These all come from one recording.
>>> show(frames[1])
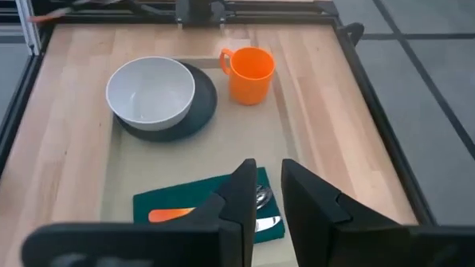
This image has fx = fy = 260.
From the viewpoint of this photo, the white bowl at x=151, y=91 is 20.2 inches away.
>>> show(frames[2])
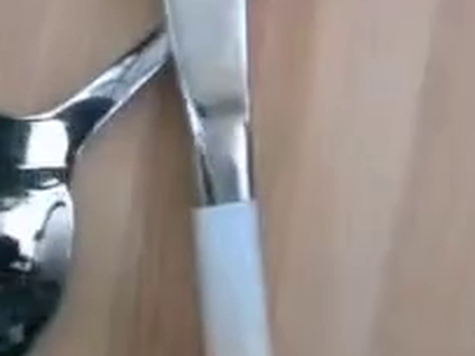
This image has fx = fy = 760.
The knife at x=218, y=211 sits 4.6 inches from the camera.
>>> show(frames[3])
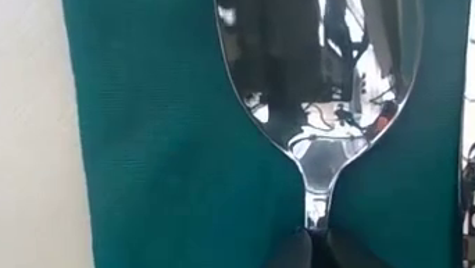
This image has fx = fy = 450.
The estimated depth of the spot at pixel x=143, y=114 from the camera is 4.2 inches.
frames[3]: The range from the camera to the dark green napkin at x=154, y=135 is 4.2 inches.
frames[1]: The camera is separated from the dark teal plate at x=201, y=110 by 20.0 inches.
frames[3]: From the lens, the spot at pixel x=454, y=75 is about 3.7 inches away.
